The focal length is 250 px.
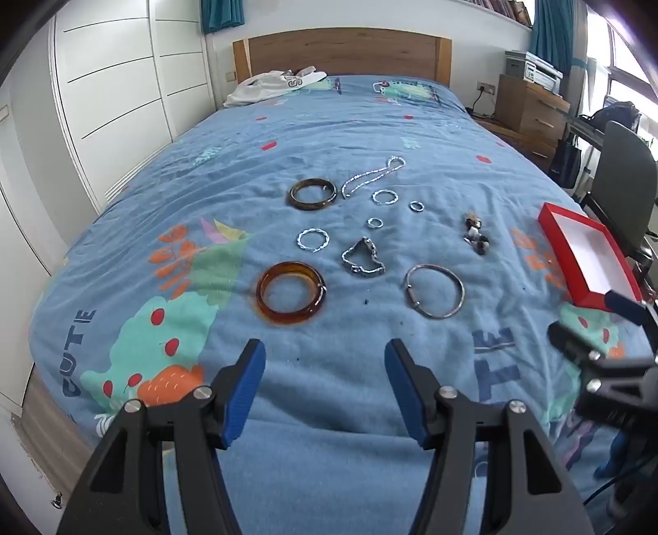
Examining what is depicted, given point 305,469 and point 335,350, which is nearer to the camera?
point 305,469

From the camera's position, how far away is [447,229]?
31.2cm

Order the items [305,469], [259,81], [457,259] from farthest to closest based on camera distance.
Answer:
[259,81]
[457,259]
[305,469]

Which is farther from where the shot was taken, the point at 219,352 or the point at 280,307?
the point at 280,307

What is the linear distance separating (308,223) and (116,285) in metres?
0.31

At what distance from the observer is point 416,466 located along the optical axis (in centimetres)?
14.8

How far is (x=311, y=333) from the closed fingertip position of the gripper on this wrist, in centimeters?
10.7

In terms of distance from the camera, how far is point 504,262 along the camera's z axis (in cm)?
26.7

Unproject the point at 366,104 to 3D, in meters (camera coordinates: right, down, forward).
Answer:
(0.174, -0.738, 0.889)

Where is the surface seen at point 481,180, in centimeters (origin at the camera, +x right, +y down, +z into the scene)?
(31.6, -19.7, 41.5)

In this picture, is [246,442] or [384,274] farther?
[384,274]

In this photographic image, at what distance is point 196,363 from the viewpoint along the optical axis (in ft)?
0.70

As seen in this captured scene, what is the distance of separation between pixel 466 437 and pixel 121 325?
1.181 ft

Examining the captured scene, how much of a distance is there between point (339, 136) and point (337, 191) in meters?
0.29

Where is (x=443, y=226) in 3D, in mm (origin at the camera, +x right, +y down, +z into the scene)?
(162, -69, 315)

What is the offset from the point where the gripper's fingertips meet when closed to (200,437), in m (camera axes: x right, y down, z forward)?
(-0.035, 0.010, -0.077)

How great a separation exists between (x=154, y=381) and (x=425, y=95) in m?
1.58

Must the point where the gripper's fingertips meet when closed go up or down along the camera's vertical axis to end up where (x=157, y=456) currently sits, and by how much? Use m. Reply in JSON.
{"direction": "down", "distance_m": 0.024}

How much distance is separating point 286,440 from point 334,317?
0.12 metres

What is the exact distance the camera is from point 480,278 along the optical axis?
25.7 centimetres

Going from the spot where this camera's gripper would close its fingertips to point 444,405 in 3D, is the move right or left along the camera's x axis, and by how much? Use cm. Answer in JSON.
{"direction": "right", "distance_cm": 3.9}

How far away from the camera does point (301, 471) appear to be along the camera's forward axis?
147 mm

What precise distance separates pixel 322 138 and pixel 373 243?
390 mm

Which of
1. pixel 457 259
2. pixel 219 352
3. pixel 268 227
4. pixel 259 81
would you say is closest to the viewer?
pixel 219 352

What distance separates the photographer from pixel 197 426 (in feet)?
0.19

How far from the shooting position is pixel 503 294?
240mm

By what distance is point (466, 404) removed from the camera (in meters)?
0.07
